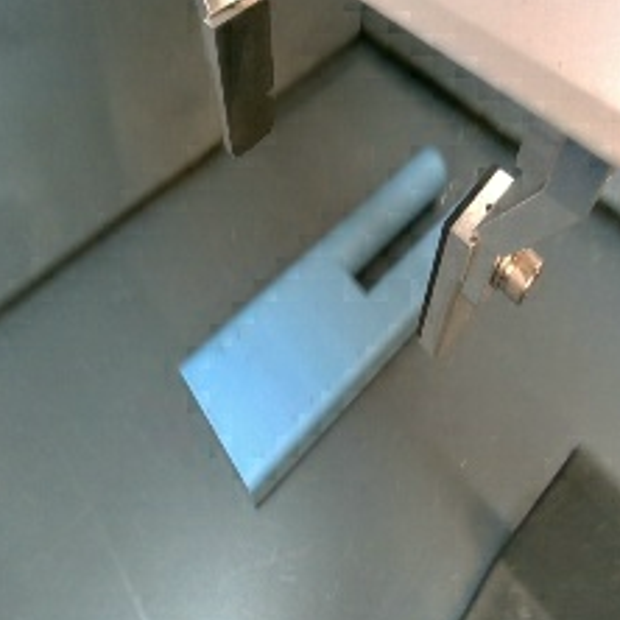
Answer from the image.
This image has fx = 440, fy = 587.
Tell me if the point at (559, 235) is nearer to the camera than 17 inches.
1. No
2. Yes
2. Yes
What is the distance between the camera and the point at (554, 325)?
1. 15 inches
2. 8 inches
2. 8 inches
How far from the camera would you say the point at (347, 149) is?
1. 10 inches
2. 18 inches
1. 10 inches
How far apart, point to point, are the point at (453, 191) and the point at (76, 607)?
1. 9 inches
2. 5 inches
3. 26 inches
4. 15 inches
1. 9 inches
